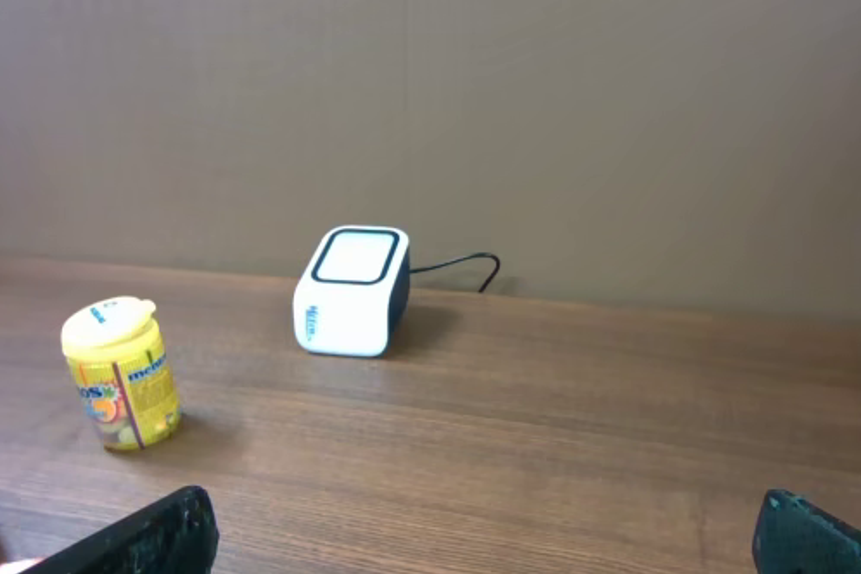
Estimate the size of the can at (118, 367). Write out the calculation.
Actual size: about 10.7 cm
Edge pixels: (102, 301), (138, 448)
Apparent size = sqrt((138 - 102)^2 + (448 - 301)^2) = 151 px
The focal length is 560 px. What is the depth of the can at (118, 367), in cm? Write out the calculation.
Depth = focal length * actual size / apparent size = 560 * 10.7 / 151 = 39.7 cm
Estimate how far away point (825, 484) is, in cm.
37.2
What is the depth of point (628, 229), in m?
0.606
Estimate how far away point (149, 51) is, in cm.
62.3
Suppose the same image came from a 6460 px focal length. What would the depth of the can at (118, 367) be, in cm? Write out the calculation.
Depth = focal length * actual size / apparent size = 6460 * 10.7 / 151 = 457.8 cm
